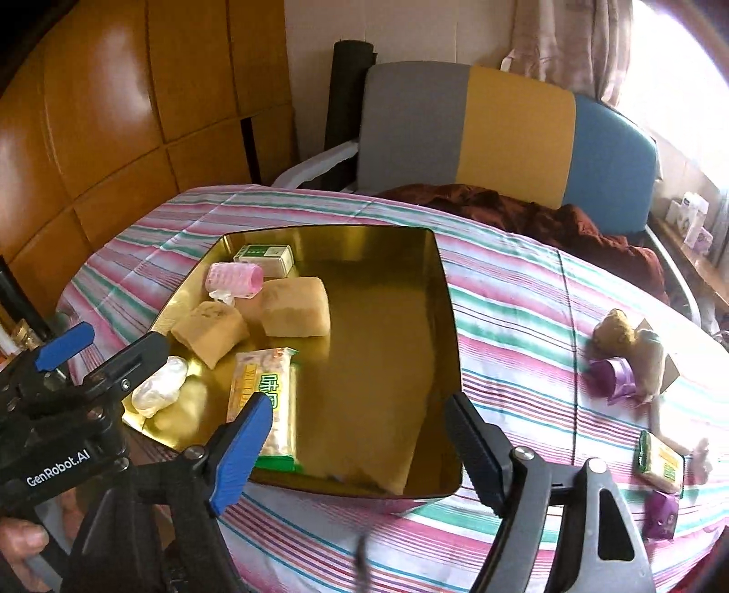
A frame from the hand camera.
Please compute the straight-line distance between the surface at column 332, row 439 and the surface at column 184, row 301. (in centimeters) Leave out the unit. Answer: 21.9
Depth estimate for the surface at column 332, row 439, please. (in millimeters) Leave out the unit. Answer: 202
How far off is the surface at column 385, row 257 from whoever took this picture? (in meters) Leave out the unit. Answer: 0.339
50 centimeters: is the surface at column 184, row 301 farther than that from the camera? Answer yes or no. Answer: no
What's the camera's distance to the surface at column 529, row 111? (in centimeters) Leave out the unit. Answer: 57.4
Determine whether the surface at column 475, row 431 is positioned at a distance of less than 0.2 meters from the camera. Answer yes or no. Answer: yes
